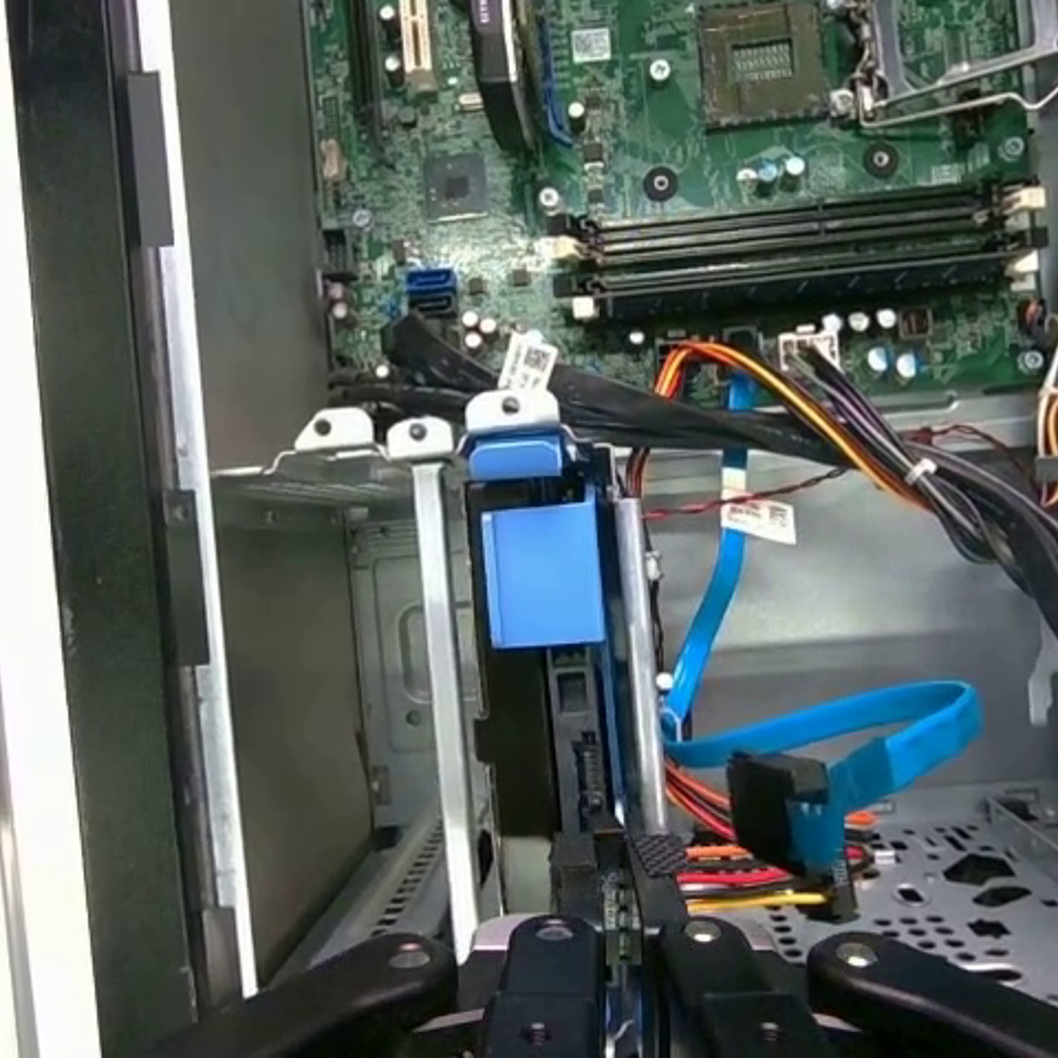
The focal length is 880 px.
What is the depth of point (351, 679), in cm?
31.2
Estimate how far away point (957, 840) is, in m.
0.29
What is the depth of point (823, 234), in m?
0.29
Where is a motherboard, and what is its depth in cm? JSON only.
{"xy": [613, 177], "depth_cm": 30.4}
